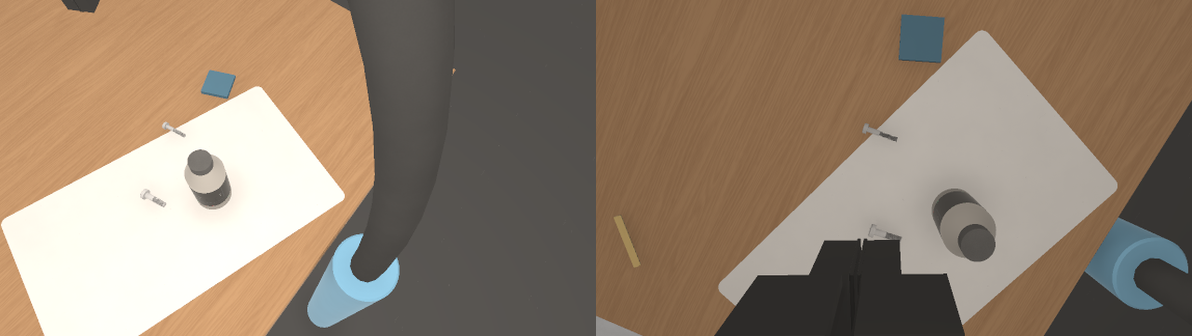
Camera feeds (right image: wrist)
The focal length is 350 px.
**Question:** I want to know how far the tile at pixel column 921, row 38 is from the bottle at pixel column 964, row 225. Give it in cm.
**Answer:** 20.1 cm

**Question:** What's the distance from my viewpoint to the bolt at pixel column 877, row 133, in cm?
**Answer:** 38.1 cm

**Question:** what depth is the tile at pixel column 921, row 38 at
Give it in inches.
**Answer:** 14.5 in

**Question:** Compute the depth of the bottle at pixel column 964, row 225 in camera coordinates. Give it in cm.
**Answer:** 31.1 cm

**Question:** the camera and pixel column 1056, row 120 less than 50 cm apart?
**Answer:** Yes

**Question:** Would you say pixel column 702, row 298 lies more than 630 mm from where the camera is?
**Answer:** No

